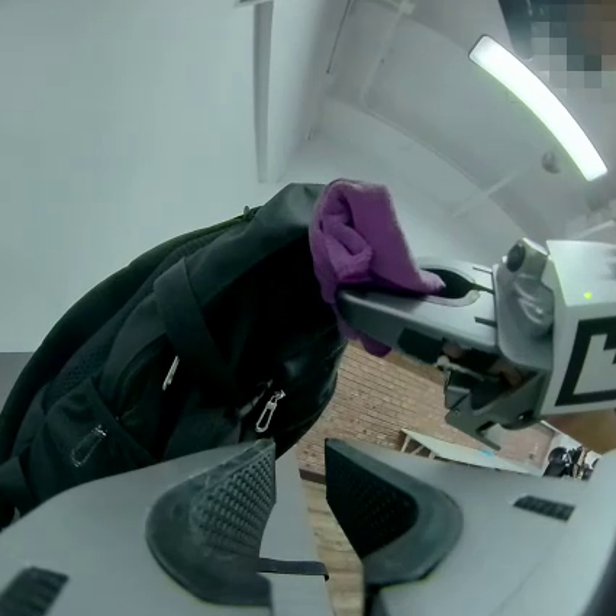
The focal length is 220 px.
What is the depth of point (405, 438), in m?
1.858
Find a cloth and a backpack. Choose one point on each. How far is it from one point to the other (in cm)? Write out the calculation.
Cloth: pixel (352, 247), depth: about 12.2 cm
Backpack: pixel (173, 361), depth: about 12.8 cm
Offset across the image: about 13.2 cm
Depth offset = 12.8 - 12.2 = 0.6 cm
Distance = sqrt(offset across the image^2 + depth offset^2) = sqrt(13.2^2 + 0.6^2) = 13.2 cm
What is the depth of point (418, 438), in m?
1.782
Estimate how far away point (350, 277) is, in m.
0.131
